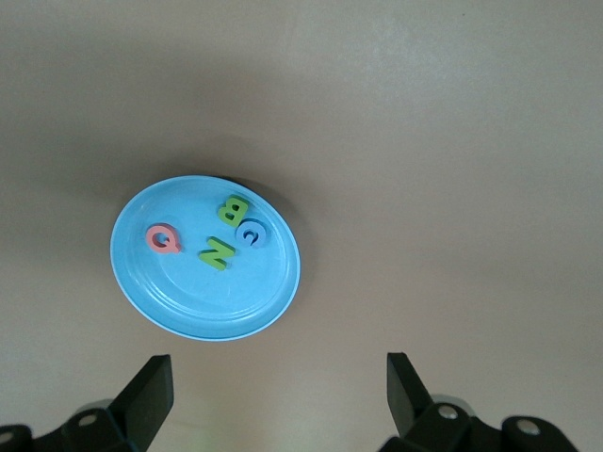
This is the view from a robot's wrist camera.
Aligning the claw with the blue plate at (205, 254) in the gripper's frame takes 9.2 cm to the left and 0.4 cm up.
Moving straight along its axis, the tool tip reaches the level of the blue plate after 22.9 cm.
